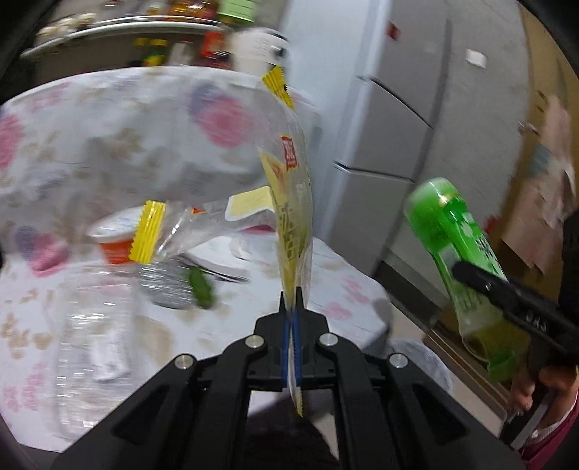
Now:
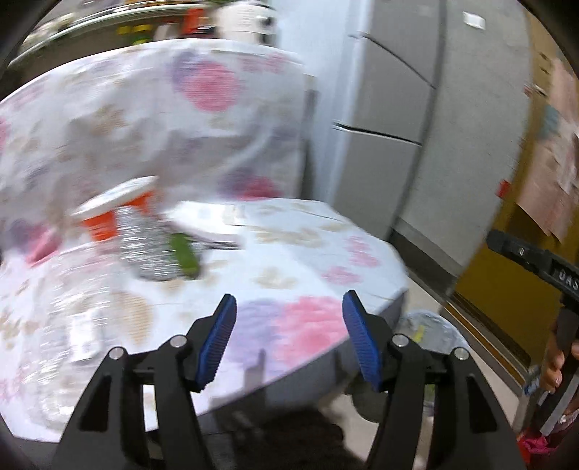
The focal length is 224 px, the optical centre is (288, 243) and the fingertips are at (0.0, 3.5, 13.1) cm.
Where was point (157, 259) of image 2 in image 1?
[174, 288]
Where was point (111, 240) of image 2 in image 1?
[126, 265]
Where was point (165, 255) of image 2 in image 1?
[180, 285]
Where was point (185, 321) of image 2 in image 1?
[203, 348]
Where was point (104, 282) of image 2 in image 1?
[123, 306]
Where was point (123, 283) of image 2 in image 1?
[141, 309]
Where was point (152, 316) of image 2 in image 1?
[171, 342]
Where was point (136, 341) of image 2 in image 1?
[160, 364]
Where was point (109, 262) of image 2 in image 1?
[125, 286]
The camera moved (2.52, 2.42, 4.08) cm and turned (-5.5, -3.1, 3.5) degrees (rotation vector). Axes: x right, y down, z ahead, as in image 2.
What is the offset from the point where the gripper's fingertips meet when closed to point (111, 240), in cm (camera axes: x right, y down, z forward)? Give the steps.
In image 1: (126, 265)
Lens distortion: too large to triangulate
Depth ≈ 23.2 cm
Right of the camera ≈ -24.0 cm
Down from the camera ≈ -0.4 cm
From the fingertips = (right, down, depth) − fingertips = (-24.0, -0.4, 23.2) − (0.0, 3.5, 13.1) = (-24.0, -3.9, 10.1) cm
If I closed now, would that point be between the fingertips? no
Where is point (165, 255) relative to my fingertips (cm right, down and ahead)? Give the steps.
In image 1: (180, 285)
Lens distortion: too large to triangulate
Depth ≈ 24.3 cm
Right of the camera ≈ -15.1 cm
Down from the camera ≈ 1.4 cm
From the fingertips = (right, down, depth) − fingertips = (-15.1, 1.4, 24.3) − (0.0, 3.5, 13.1) = (-15.1, -2.1, 11.2) cm
If I closed now, would that point be between the fingertips? no
